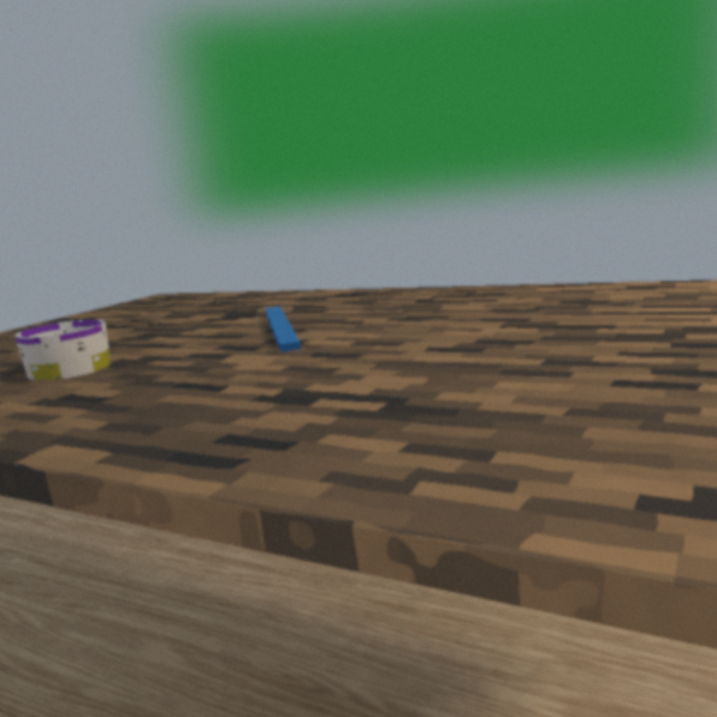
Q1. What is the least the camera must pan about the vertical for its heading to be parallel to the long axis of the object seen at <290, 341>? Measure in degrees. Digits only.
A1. 10

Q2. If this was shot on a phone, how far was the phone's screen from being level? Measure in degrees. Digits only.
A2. 77

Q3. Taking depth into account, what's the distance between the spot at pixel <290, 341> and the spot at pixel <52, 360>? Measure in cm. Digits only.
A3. 25.6

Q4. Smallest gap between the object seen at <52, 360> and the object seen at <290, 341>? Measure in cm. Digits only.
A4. 19.3

